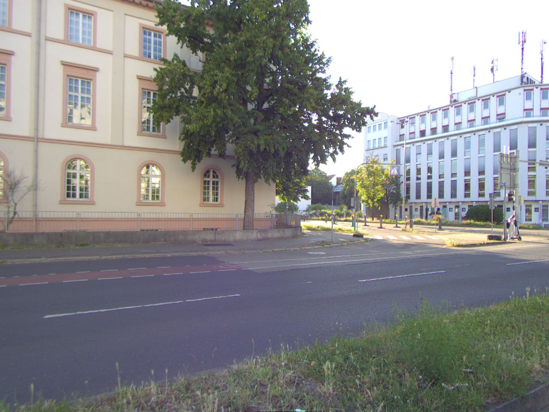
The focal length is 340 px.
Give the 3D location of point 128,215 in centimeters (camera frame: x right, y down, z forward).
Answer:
(-803, 50, 1898)

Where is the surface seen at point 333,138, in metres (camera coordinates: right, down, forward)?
(3.16, -3.43, 17.92)

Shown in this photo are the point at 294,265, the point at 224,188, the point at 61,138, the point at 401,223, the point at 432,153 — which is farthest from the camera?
the point at 432,153

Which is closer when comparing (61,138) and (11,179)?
(11,179)

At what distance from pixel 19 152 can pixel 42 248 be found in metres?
6.74

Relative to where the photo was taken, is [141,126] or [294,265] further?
[141,126]

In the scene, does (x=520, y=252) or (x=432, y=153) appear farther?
(x=432, y=153)

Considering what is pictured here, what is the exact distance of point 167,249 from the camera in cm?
1342

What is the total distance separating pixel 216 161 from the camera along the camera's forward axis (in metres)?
21.2

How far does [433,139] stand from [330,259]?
203 ft

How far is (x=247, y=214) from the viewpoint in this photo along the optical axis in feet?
62.9

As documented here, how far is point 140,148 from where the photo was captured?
1924 centimetres

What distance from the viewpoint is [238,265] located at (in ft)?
31.2

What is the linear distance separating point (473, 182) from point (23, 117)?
61.9m

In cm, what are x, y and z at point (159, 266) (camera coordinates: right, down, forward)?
(-317, 161, 945)

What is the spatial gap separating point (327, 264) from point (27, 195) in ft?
50.6

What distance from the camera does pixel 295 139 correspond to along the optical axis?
57.8 feet

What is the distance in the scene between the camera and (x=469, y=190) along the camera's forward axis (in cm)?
5794

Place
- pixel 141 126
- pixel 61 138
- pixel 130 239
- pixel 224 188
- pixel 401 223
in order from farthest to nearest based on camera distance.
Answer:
pixel 401 223 > pixel 224 188 > pixel 141 126 > pixel 61 138 > pixel 130 239

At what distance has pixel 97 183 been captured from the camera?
18.3 meters

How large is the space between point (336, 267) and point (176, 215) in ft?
43.6

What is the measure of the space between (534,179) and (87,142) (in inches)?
2365

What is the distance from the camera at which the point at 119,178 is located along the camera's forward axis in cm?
1877
